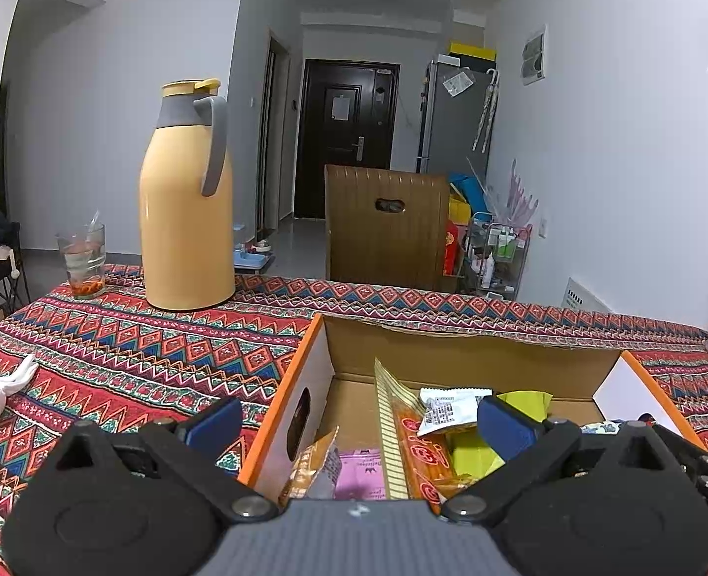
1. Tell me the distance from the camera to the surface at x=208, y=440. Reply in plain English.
The distance from the camera to the surface at x=208, y=440 is 0.11 m.
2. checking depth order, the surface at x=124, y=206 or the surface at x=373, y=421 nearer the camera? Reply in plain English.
Comparing the surface at x=124, y=206 and the surface at x=373, y=421, the smaller distance from the camera belongs to the surface at x=373, y=421.
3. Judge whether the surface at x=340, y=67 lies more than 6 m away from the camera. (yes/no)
no
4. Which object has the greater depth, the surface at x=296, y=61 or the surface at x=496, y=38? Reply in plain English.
From the camera's viewpoint, the farther of the surface at x=296, y=61 and the surface at x=496, y=38 is the surface at x=296, y=61.
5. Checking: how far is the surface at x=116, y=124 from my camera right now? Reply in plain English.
The camera is separated from the surface at x=116, y=124 by 2.32 m.
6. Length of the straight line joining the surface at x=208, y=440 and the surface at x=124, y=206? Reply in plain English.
Going straight from the surface at x=208, y=440 to the surface at x=124, y=206 covers 3.19 m.
